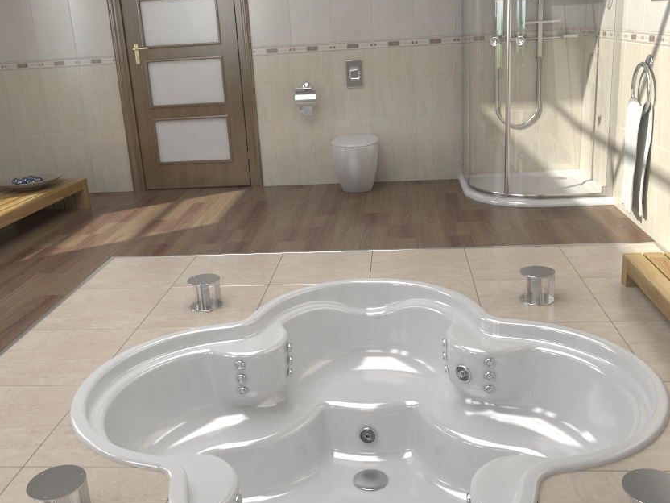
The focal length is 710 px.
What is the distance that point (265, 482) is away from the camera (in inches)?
118

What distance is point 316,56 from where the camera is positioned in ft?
17.4

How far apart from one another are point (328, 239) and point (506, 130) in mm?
1380

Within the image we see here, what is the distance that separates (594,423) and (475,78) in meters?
2.66

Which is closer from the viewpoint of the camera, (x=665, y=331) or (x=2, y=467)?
(x=2, y=467)

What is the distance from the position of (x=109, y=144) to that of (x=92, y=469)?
397cm

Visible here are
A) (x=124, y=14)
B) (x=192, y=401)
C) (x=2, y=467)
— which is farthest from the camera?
(x=124, y=14)

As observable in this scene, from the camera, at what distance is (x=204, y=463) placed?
222cm

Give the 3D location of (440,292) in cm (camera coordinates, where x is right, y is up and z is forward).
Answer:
(48, -19, 330)

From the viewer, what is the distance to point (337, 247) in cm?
406

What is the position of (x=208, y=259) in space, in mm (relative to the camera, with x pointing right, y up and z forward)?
(-708, -47, 3972)

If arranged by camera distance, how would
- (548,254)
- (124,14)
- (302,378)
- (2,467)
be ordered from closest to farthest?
(2,467) < (302,378) < (548,254) < (124,14)

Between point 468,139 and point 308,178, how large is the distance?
132 centimetres

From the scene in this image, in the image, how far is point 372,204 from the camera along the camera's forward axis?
4.93 meters

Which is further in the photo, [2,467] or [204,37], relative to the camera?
[204,37]

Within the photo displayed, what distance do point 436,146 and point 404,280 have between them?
2.27 meters

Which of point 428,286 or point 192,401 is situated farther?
point 428,286

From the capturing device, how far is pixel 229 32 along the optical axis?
5317mm

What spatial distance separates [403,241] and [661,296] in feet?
5.15

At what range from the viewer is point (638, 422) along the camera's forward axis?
2314 millimetres

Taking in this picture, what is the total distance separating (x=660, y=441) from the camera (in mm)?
2126

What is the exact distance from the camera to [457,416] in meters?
3.03

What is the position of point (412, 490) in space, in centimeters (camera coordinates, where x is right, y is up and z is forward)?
(32, -99, 298)
